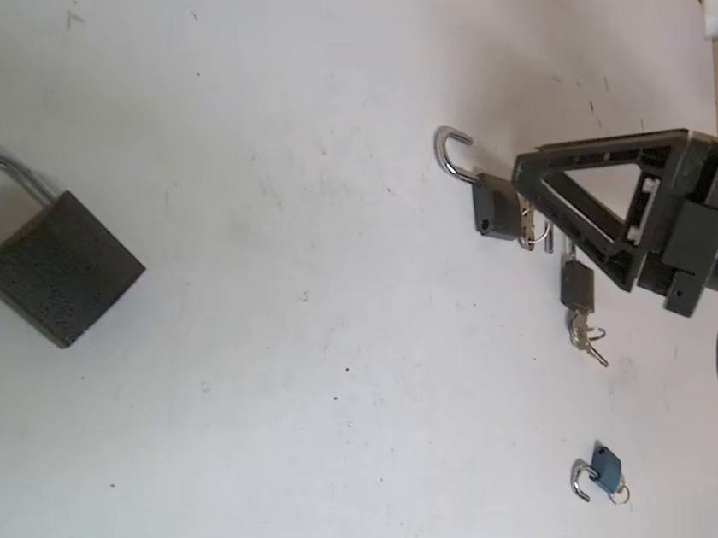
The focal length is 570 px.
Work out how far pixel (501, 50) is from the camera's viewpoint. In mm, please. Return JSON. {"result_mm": 365}
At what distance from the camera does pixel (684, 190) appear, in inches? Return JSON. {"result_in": 9.1}
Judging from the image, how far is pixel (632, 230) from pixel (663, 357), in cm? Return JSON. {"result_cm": 27.4}
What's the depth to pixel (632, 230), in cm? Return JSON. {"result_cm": 25.3}
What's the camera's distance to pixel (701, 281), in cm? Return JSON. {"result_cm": 22.7}
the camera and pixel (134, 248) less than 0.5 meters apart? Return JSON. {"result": true}
